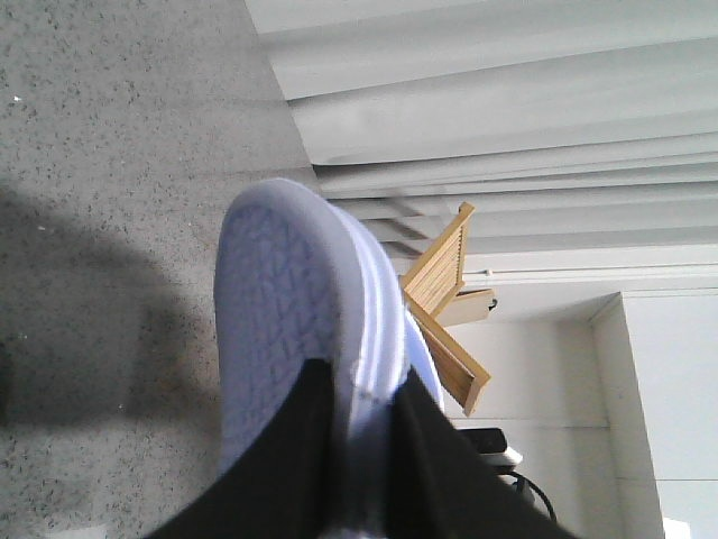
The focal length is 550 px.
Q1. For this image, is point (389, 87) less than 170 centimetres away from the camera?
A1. Yep

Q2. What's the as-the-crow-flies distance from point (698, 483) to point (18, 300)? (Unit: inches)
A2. Just about 69.3 inches.

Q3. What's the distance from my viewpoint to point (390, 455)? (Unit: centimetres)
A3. Close to 9.7 centimetres.

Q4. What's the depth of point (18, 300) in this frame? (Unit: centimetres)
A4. About 25.8 centimetres.

